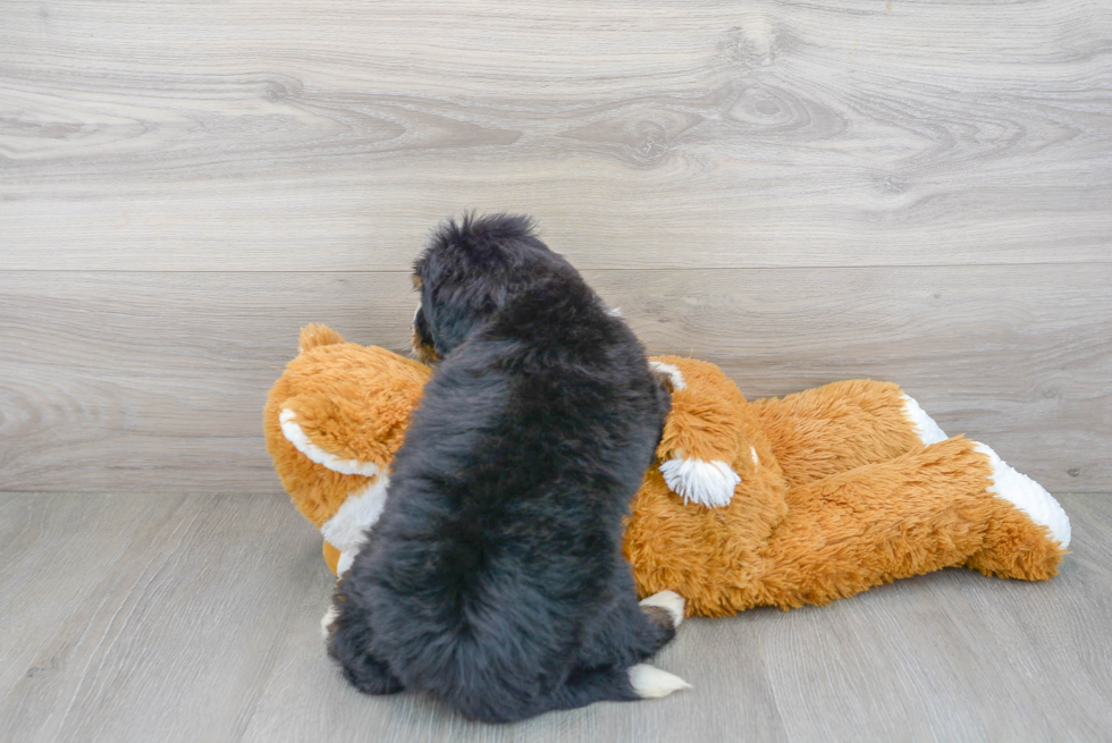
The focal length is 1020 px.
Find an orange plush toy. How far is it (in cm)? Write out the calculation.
Location: (707, 484)
Opposite edges: (264, 422), (1064, 524)
Size in pixels = √((1064 - 264)² + (524 - 422)²) = 806 px
Actual size ≈ 53.0 cm
Depth = focal length × actual size / size in pixels = 1020 × 53.0 / 806 = 67.1 cm
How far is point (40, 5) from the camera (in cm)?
73.4
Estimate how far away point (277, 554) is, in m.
0.760
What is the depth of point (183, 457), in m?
0.840
